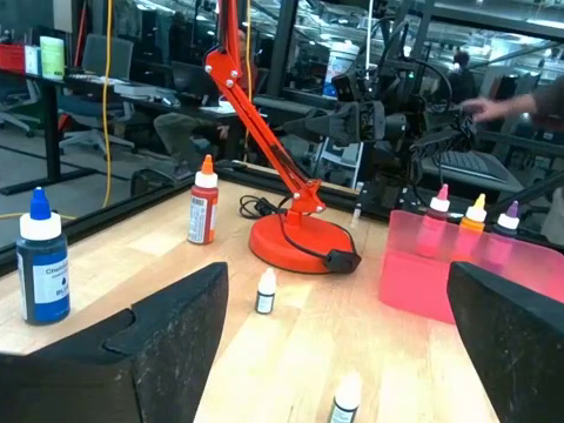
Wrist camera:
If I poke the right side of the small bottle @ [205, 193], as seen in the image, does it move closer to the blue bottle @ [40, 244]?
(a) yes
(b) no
a
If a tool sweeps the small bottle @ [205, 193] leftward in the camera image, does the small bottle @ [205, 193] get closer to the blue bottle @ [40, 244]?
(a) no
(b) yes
b
